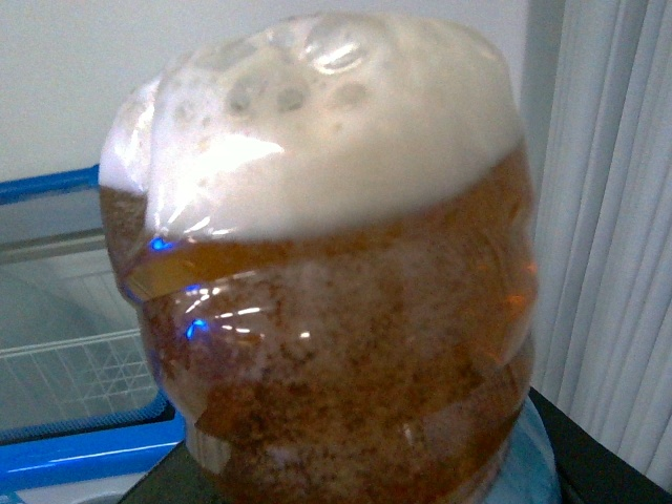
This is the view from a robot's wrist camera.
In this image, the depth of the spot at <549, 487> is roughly 6.6 cm.
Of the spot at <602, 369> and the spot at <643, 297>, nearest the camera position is the spot at <643, 297>.
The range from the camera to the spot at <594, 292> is 53.7 cm.
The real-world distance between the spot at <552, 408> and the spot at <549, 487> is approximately 1.3 cm.
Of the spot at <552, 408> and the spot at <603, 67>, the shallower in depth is the spot at <552, 408>.
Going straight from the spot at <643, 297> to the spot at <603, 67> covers 24.9 cm.
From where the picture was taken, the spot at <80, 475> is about 33.2 cm away.
